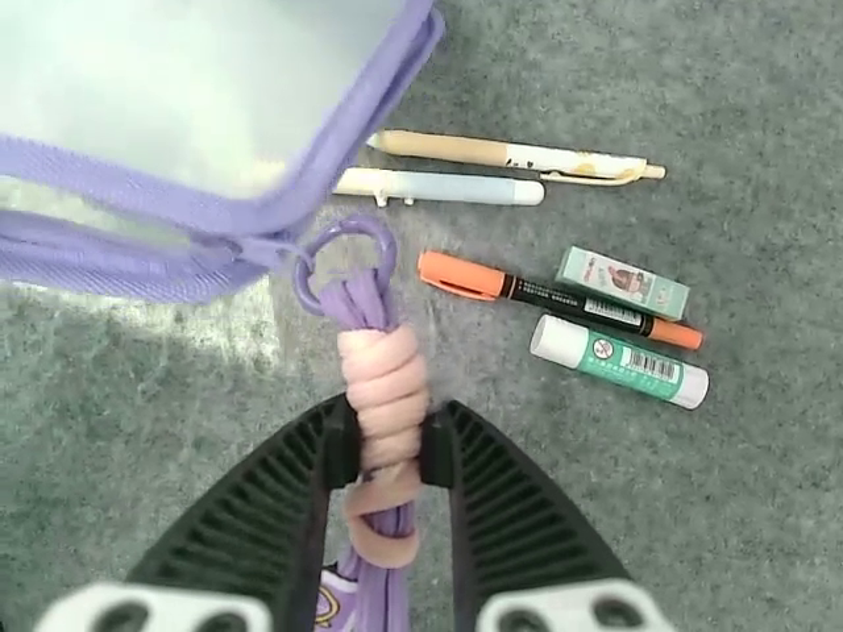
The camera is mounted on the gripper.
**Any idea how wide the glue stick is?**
1.9cm

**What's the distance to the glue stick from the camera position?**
26.9cm

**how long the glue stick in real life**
8.3cm

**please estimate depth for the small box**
27.1cm

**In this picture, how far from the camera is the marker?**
27.7cm

